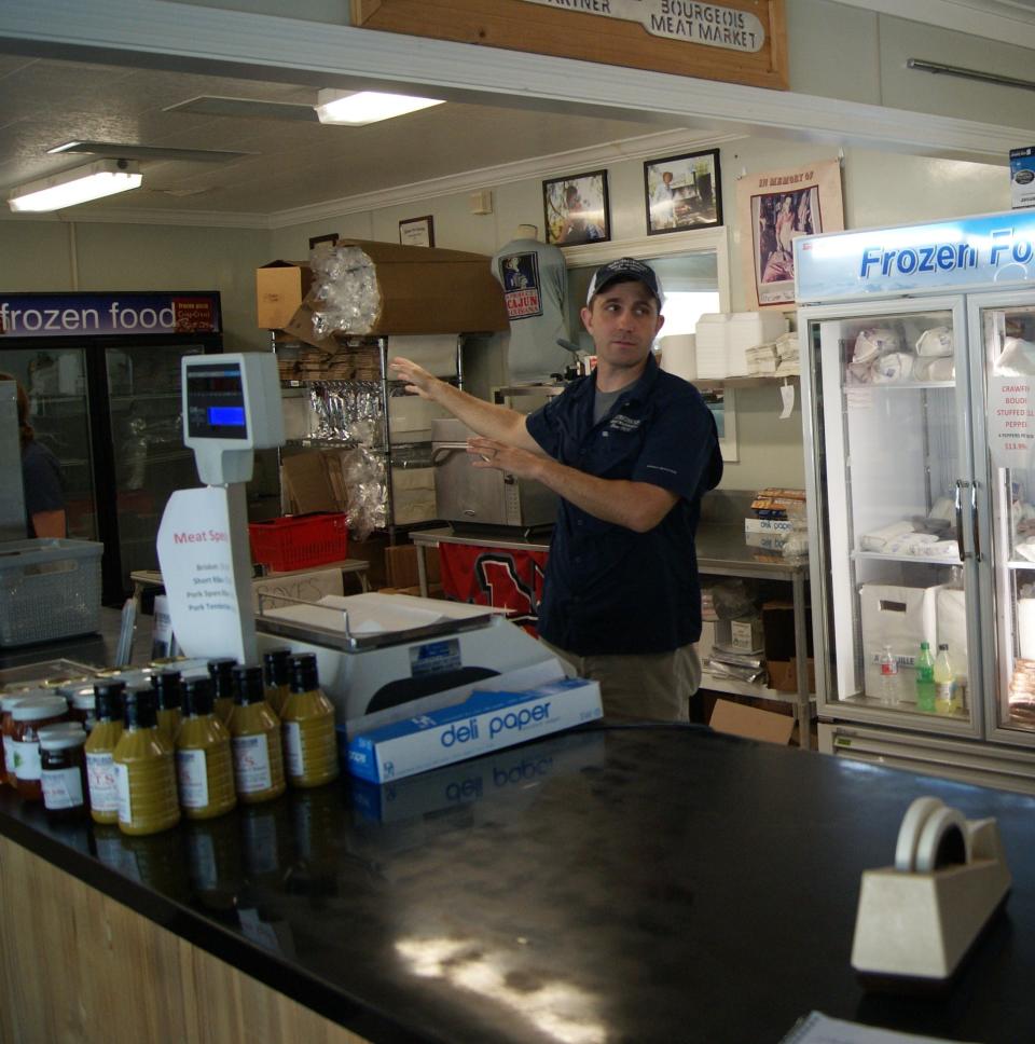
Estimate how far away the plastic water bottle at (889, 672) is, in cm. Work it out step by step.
Edge pixels: (888, 645), (890, 707)
Actual size ≈ 22.0 cm
Apparent size = √((890 − 888)² + (707 − 645)²) = 62 px
Focal length ≈ 1270 px
Depth = focal length × actual size / apparent size = 1270 × 22.0 / 62 = 450.6 cm
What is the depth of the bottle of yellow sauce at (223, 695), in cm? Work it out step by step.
Edge pixels: (224, 658), (224, 723)
Actual size ≈ 10.2 cm
Apparent size = 723 − 658 = 65 px
Depth = focal length × actual size / apparent size = 1270 × 10.2 / 65 = 199.3 cm
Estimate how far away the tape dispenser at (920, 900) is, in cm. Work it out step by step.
Edge pixels: (982, 819), (873, 977)
Actual size ≈ 20.1 cm
Apparent size = √((982 − 873)² + (977 − 819)²) = 192 px
Depth = focal length × actual size / apparent size = 1270 × 20.1 / 192 = 133.0 cm
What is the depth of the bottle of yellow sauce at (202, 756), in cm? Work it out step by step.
Edge pixels: (196, 675), (210, 819)
Actual size ≈ 21.8 cm
Apparent size = √((210 − 196)² + (819 − 675)²) = 145 px
Depth = focal length × actual size / apparent size = 1270 × 21.8 / 145 = 190.9 cm
